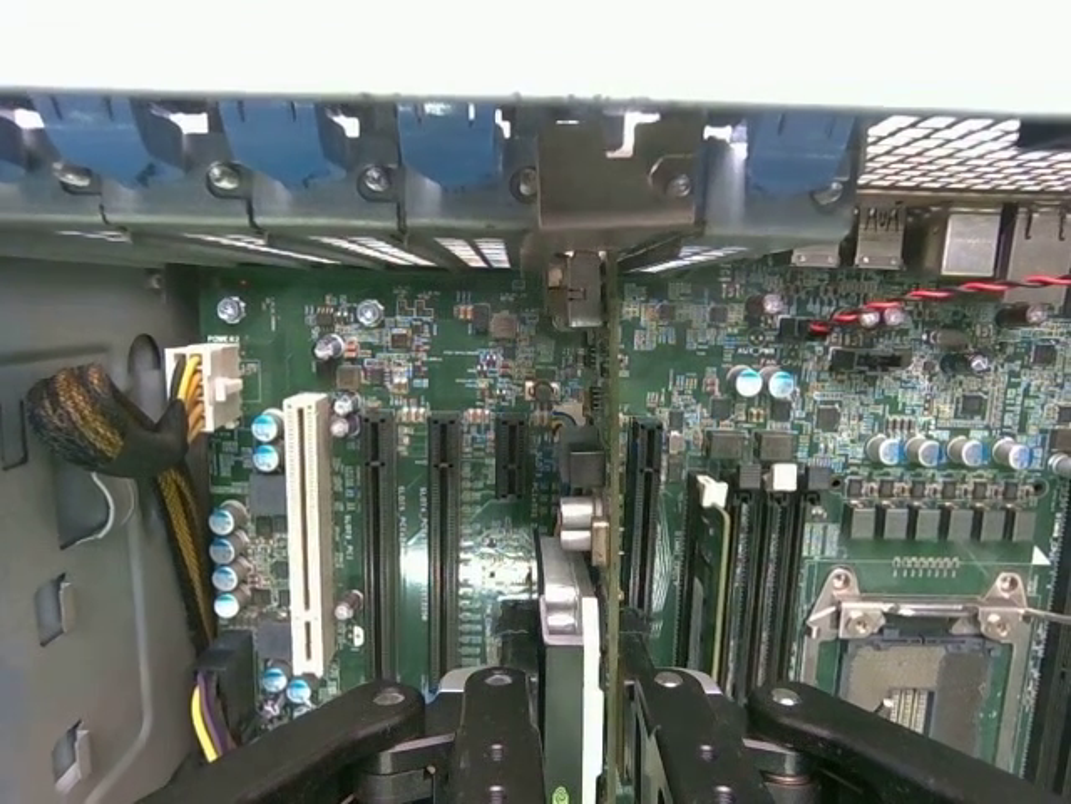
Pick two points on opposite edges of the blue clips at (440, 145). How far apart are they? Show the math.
Physical size ≈ 1.2 cm
Edge pixels: (402, 145), (504, 145)
Size in pixels = 504 - 402 = 102 px
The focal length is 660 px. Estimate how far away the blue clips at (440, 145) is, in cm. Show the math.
Depth = focal length × physical size / size in pixels = 660 × 1.2 / 102 = 7.8 cm
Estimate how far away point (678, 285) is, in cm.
19.9
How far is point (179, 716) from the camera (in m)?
0.204
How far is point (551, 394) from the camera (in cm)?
20.3
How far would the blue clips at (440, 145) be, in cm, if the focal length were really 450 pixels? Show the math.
Depth = focal length × physical size / size in pixels = 450 × 1.2 / 102 = 5.3 cm
